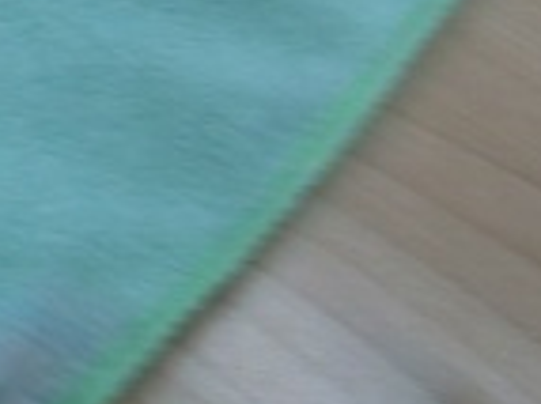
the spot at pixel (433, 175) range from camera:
147 millimetres.
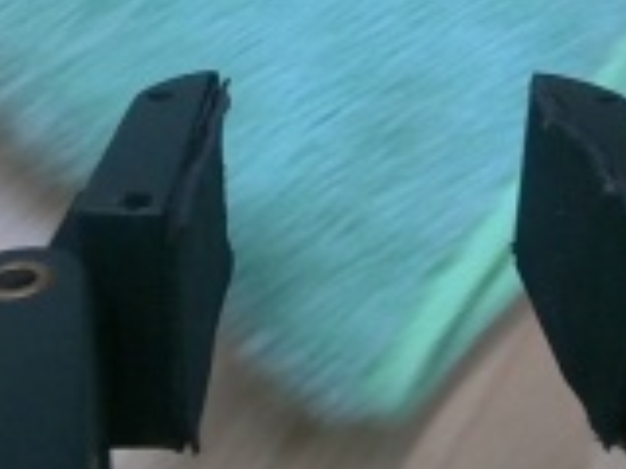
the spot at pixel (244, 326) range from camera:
130 millimetres.
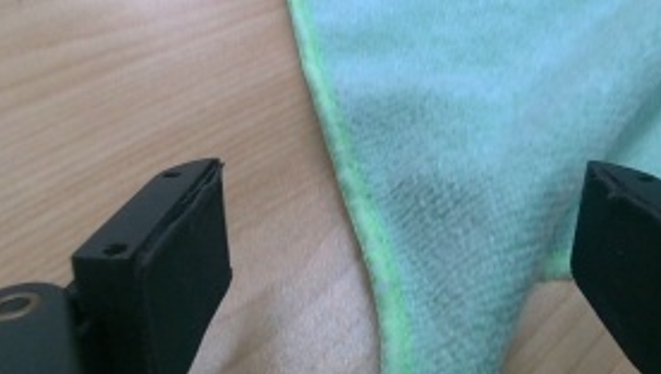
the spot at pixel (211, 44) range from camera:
171 millimetres.
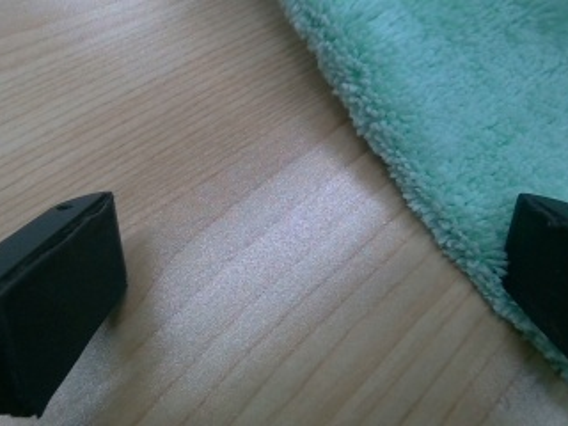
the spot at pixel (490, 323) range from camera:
93 millimetres.
